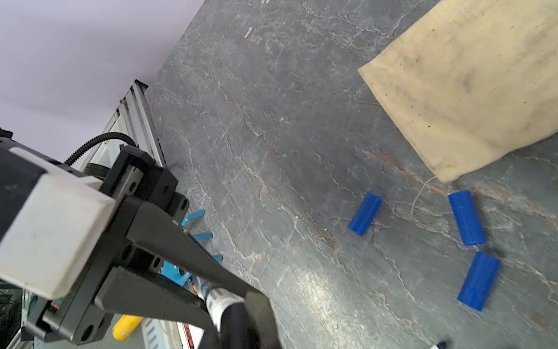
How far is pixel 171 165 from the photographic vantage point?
480 millimetres

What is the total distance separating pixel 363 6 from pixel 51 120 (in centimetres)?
62.9

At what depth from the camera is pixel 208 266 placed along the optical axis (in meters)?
0.162

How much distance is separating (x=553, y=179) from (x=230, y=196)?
28.6cm

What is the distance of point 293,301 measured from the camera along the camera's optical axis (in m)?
0.306

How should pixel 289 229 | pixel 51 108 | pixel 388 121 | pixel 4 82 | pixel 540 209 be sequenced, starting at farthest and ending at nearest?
pixel 51 108 → pixel 4 82 → pixel 289 229 → pixel 388 121 → pixel 540 209

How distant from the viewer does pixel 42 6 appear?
18.42 inches

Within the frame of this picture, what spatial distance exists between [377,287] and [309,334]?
0.245ft

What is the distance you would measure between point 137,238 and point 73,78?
57.4 cm

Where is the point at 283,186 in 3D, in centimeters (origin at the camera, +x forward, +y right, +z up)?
(34.5, 0.4, -1.2)

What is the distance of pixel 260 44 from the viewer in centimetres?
42.6

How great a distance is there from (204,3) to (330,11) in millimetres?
284

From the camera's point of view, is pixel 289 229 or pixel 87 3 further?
pixel 87 3

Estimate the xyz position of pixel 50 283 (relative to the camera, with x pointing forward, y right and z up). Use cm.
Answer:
(8.2, -6.6, -2.9)

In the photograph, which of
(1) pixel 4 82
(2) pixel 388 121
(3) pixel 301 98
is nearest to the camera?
(2) pixel 388 121

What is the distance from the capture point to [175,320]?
15.5cm

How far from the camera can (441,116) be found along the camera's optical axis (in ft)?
0.874

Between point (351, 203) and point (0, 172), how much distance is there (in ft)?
0.860

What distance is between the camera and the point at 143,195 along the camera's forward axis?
18.2cm

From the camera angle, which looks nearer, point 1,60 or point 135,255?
point 135,255

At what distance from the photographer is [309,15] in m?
0.385

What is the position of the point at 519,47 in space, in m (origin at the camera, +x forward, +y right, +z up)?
(0.247, 0.169, 0.085)
